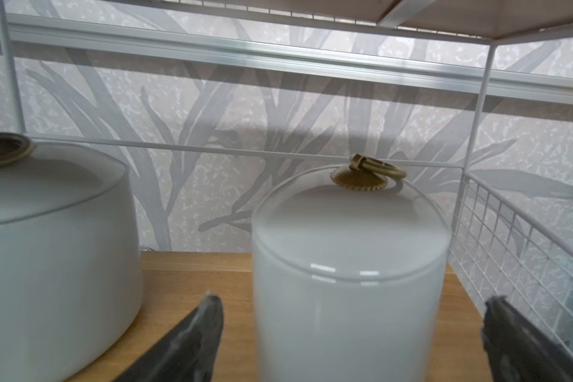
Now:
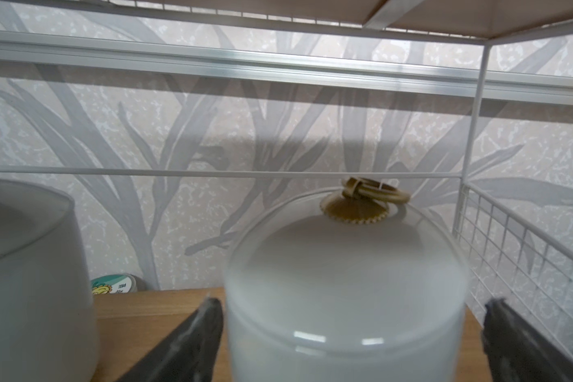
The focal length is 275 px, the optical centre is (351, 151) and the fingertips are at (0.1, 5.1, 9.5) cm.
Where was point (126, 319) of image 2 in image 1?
[161, 272]
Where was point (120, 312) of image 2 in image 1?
[156, 266]
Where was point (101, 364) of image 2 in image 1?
[144, 304]
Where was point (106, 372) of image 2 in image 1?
[148, 310]
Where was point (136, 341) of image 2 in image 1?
[171, 289]
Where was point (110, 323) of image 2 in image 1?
[149, 274]
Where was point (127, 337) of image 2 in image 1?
[163, 285]
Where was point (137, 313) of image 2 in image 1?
[170, 268]
